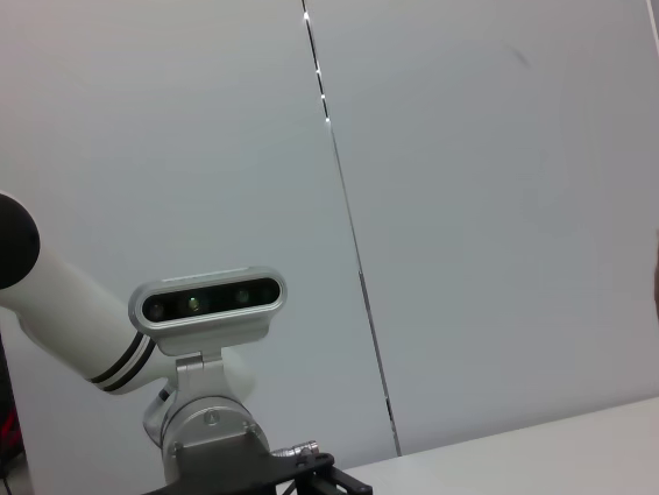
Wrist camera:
How far into the scene is point (353, 84), counting from the camera (cm)?
Answer: Maybe 83.2 cm.
How far into the scene is point (300, 46), counting from the camera (cm)?
Answer: Maybe 82.7 cm.
How far into the scene is point (573, 356), counting from the camera (cm)?
Answer: Maybe 84.8 cm.
How far into the scene is point (134, 273), counting from the camera (cm)?
Answer: Maybe 79.6 cm.
How far into the scene is point (565, 47), counting from the camera (cm)?
Answer: Maybe 85.6 cm.
How far into the scene is point (20, 294), counting from the camera (cm)?
Answer: Maybe 43.2 cm.
camera to point (323, 150) distance pls
Measure in cm.
Answer: It's roughly 82.5 cm from the lens.
